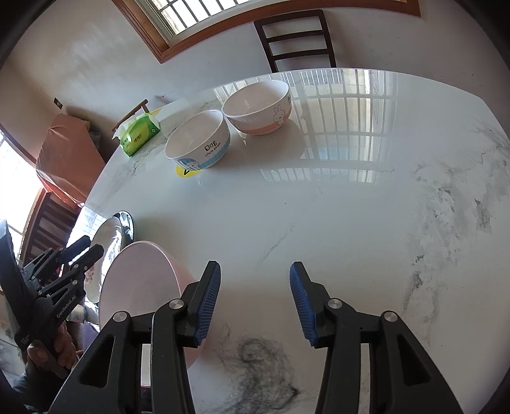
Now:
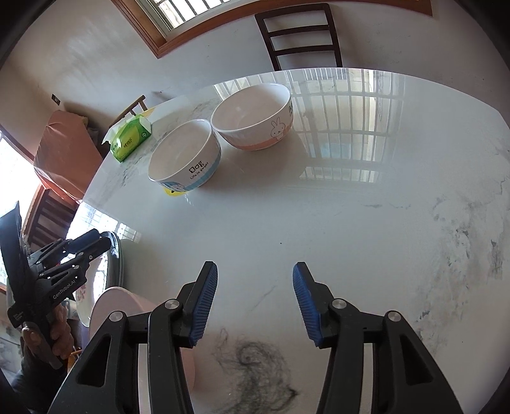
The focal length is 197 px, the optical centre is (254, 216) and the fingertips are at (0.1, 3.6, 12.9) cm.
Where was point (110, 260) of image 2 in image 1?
[124, 240]
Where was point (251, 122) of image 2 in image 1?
[257, 108]
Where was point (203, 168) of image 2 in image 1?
[216, 147]
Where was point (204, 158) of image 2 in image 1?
[217, 138]
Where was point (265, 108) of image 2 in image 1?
[267, 101]
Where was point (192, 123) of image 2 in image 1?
[205, 113]
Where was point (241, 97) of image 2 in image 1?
[246, 91]
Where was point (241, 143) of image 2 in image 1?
[248, 127]
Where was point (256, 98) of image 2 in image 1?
[260, 92]
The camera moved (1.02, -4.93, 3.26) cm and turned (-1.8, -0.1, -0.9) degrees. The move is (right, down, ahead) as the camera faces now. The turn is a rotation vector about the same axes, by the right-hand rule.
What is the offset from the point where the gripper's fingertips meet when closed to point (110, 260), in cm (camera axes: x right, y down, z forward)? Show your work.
Same point in image 1: (124, 240)
Lens distortion: too large to triangulate
Depth: about 23.3 cm
Right of the camera: about -21.8 cm
Down from the camera: about 6.7 cm
Offset = (right, down, depth) - fingertips = (-21.8, 6.7, 23.3) - (0.1, 3.6, 12.9) = (-21.9, 3.1, 10.4) cm
Between the fingers? no
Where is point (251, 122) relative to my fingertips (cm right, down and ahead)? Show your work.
Same point in image 1: (257, 108)
Lens distortion: too large to triangulate
Depth: about 28.3 cm
Right of the camera: about -0.5 cm
Down from the camera: about -14.9 cm
Offset = (right, down, depth) - fingertips = (-0.5, -14.9, 28.3) - (0.1, 3.6, 12.9) = (-0.6, -18.5, 15.4) cm
Between the fingers? no
